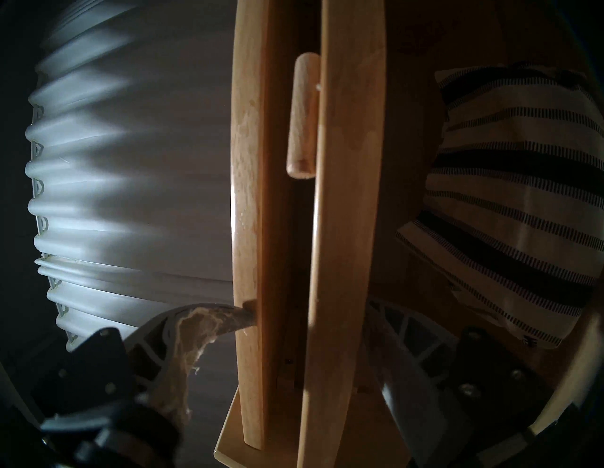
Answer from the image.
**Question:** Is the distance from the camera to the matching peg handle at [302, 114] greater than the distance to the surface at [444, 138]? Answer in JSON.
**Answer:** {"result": false}

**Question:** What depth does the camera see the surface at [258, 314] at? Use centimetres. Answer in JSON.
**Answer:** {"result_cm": 10.5}

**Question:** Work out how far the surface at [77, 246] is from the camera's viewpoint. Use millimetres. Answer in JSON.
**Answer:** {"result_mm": 1056}

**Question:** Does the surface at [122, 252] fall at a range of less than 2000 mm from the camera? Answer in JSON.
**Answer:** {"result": true}

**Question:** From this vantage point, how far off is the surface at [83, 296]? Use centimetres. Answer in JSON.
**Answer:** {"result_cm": 110.8}

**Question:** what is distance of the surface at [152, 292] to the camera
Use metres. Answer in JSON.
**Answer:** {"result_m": 1.037}

